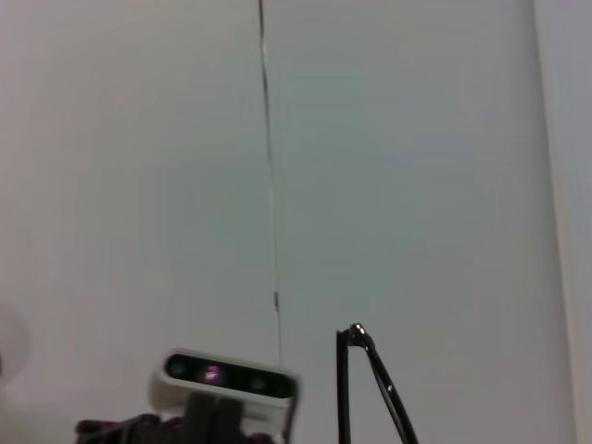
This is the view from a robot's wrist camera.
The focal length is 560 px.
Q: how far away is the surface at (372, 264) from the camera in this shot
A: Its depth is about 63.2 centimeters.
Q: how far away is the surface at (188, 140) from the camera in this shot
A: Its depth is about 63.1 centimeters.
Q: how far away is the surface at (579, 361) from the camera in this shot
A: Its depth is about 61.8 centimeters.
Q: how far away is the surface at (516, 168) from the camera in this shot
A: Its depth is about 64.6 centimeters.
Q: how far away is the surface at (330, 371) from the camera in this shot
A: Its depth is about 62.5 centimeters.
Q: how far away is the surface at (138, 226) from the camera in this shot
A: Its depth is about 62.1 centimeters.
